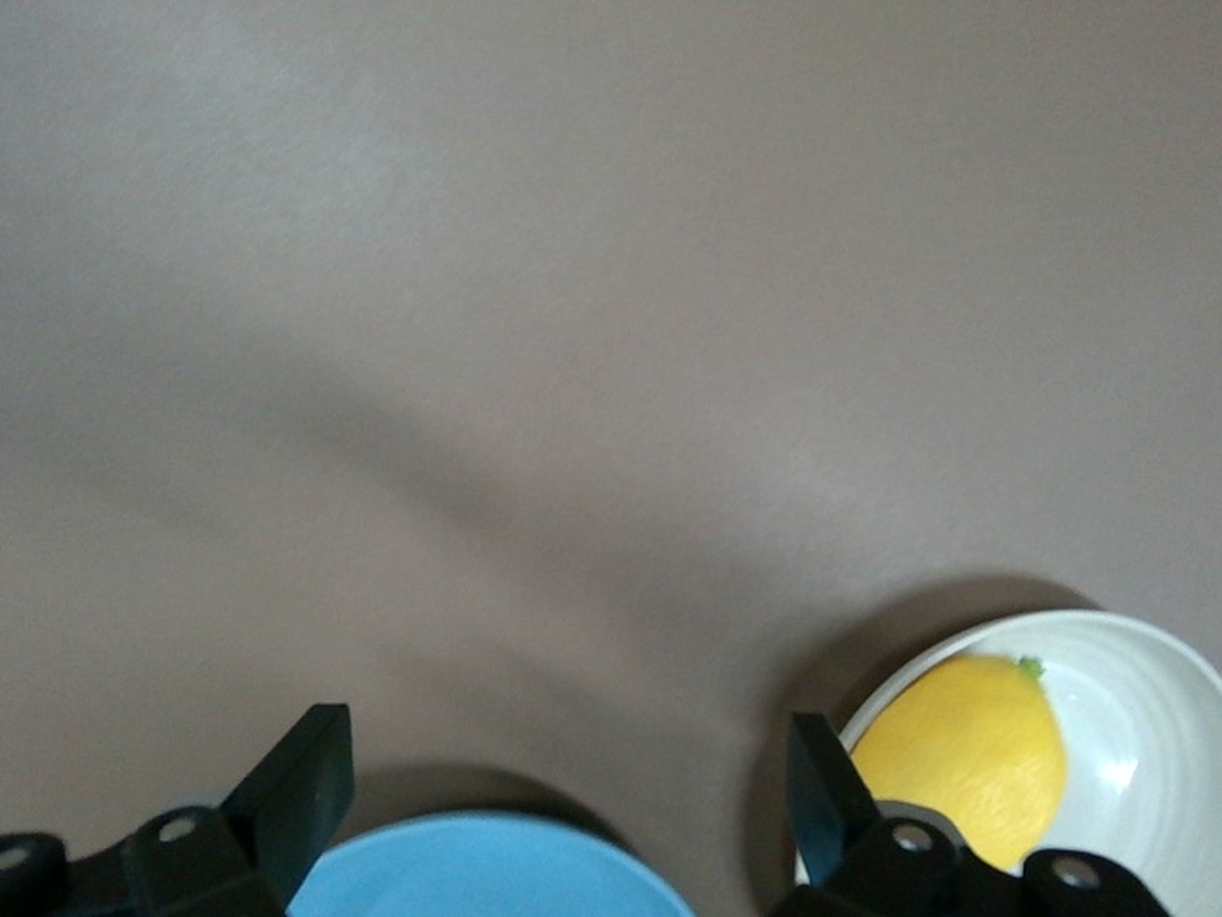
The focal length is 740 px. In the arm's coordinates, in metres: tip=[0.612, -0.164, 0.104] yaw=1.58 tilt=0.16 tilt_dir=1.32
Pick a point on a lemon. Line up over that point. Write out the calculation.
Lemon: pixel (967, 755)
Spot straight below the gripper: (543, 599)
Error right in the picture ≈ 0.136 m
Error up in the picture ≈ -0.046 m
Picture right, in the arm's axes = (cos(yaw), sin(yaw)) = (cos(1.58), sin(1.58)) = (-0.009, 1.000)
Picture up, in the arm's axes = (-sin(yaw), cos(yaw)) = (-1.000, -0.009)
Move = error right × picture right + error up × picture up = 0.136 × (-0.009, 1.000) + (-0.046) × (-1.000, -0.009) = (0.045, 0.136) m
Goal = tip + move = (0.612, -0.164) + (0.045, 0.136) = (0.657, -0.028) m
Distance to move = √(0.045² + 0.136²) = 0.143 m
Lined up to begin with (within 0.02 m)? 0.143 ≥ 0.02, so no
